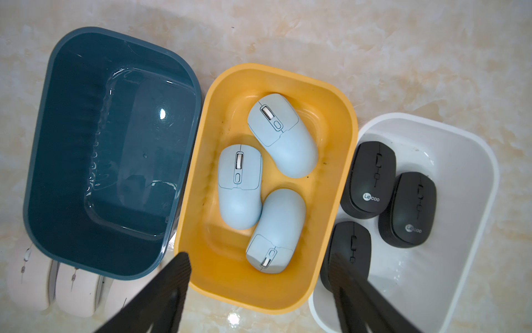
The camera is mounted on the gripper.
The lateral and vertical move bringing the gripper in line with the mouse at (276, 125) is 1.6 centimeters right and 2.5 centimeters up.
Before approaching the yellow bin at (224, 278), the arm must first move 4.7 centimeters left and 13.7 centimeters down.
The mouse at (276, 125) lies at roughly 22.0 centimeters from the camera.
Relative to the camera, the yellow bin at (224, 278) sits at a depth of 23.2 centimeters.
